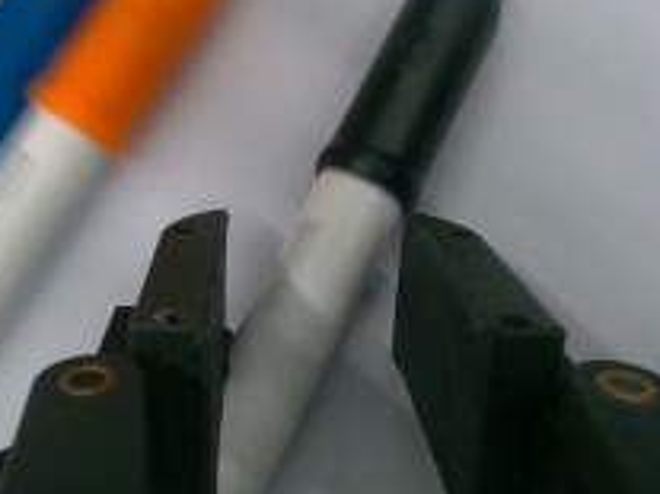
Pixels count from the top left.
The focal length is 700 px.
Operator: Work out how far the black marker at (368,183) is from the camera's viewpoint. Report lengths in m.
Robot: 0.112
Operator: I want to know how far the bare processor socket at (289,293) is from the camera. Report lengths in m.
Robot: not in the image
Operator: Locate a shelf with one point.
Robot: shelf not found
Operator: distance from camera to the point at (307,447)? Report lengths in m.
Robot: 0.114
